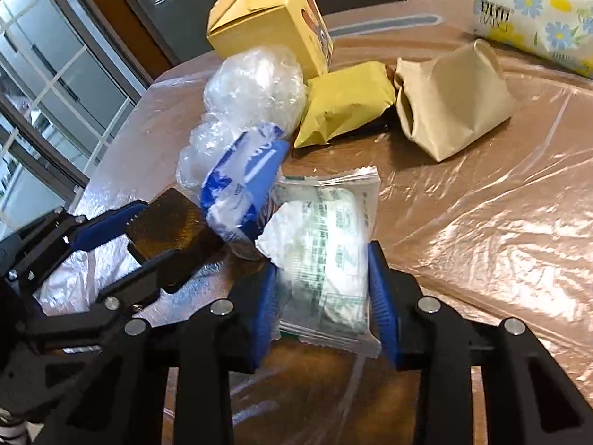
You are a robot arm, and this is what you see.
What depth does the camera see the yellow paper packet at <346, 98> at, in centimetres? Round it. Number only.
19

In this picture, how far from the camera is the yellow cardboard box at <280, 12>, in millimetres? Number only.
180

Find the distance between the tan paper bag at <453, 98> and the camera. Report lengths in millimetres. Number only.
163

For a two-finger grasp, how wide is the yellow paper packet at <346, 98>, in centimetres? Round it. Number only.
6

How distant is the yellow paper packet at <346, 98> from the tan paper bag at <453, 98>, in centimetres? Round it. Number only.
7

